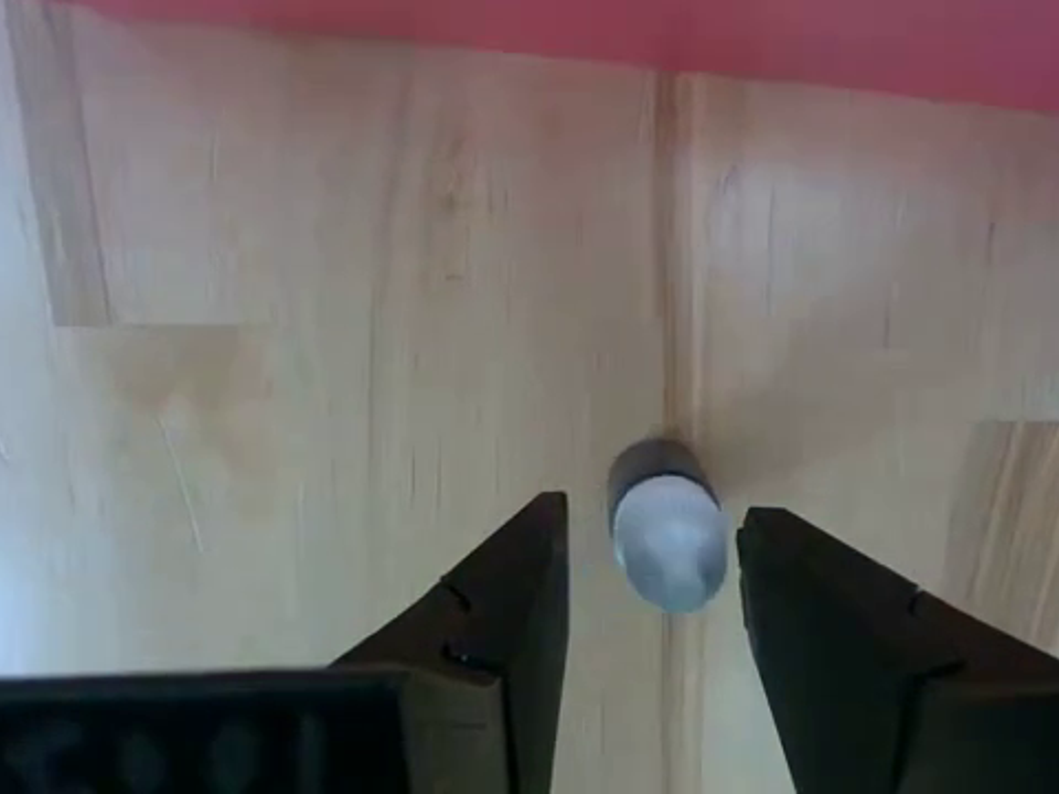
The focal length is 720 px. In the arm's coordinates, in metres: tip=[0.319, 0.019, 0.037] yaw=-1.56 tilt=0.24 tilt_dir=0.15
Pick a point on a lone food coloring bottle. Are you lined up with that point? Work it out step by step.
Lone food coloring bottle: at (662, 532)
Where the gripper would land: (663, 527)
Offset right in the image ~ 0.000 m
Offset up in the image ~ 0.001 m
Image right, in the arm's axes = (cos(yaw), sin(yaw)) = (cos(-1.56), sin(-1.56)) = (0.011, -1.000)
Image up, in the arm's axes = (-sin(yaw), cos(yaw)) = (1.000, 0.011)
Move = offset right * image right + offset up * image up = 0.000 * (0.011, -1.000) + 0.001 * (1.000, 0.011) = (0.001, 0.000) m
Goal = tip + move = (0.319, 0.019) + (0.001, 0.000) = (0.320, 0.019) m
Length of the move = sqrt(0.001**2 + 0.000**2) = 0.001 m
Lined up (within 0.02 m)? 0.001 < 0.02, so yes
